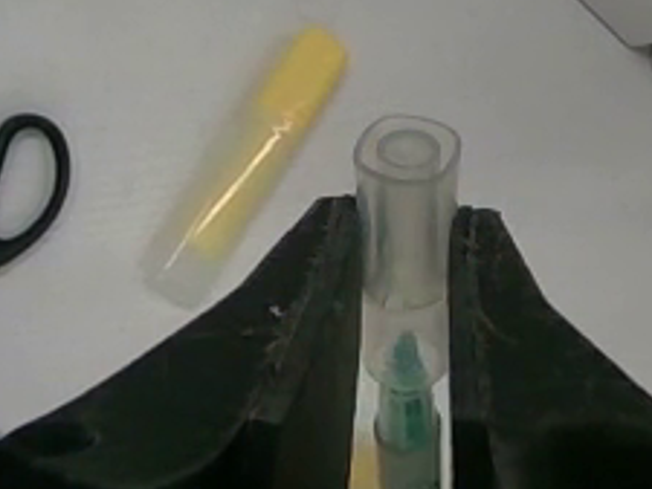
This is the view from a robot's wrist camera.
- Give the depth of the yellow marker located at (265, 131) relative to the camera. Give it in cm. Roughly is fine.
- approx. 43 cm
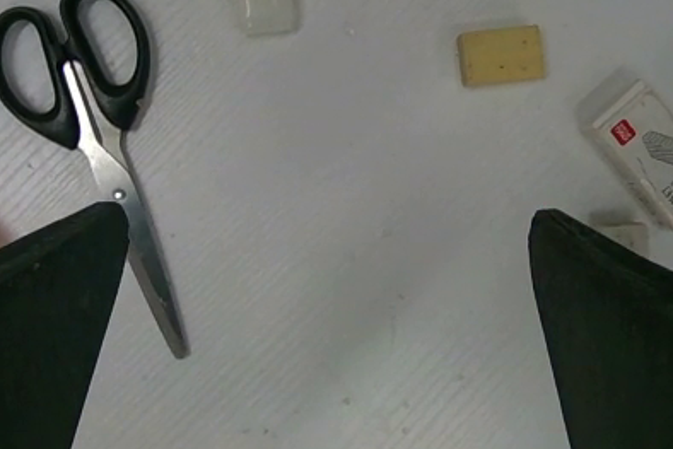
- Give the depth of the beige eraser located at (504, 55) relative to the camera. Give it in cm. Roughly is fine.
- approx. 27 cm
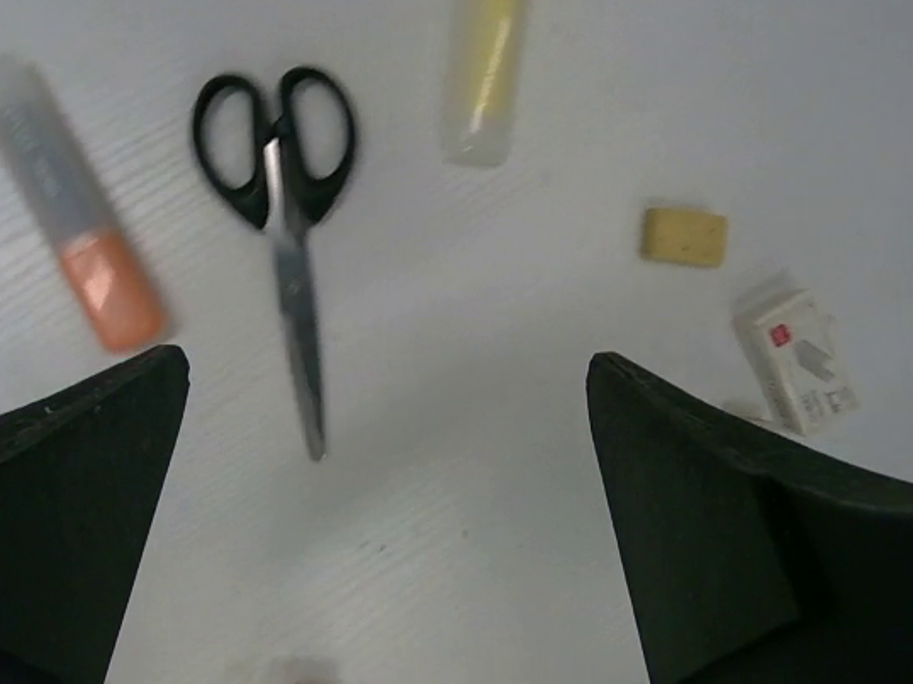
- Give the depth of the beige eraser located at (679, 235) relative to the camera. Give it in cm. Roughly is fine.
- approx. 28 cm
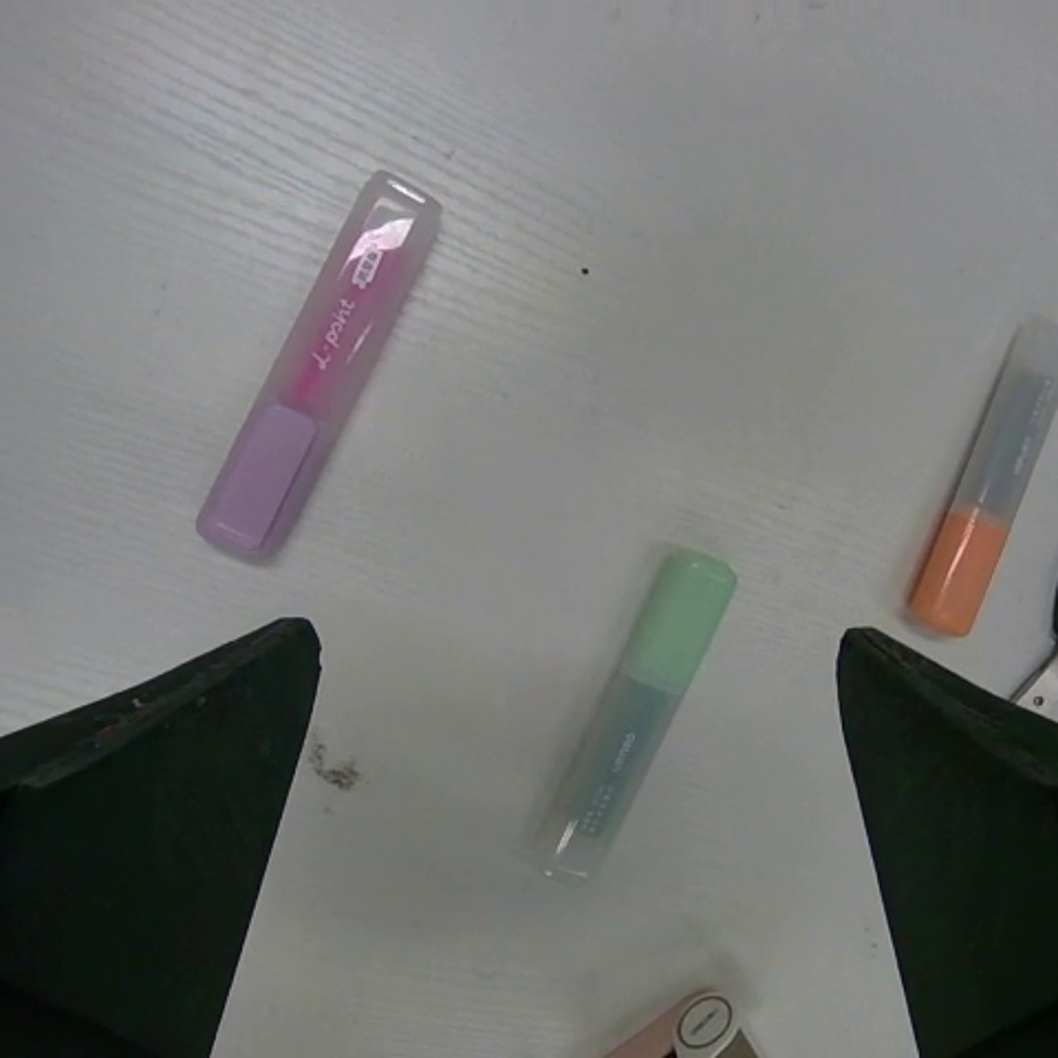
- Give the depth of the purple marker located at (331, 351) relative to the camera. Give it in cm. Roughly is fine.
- approx. 24 cm
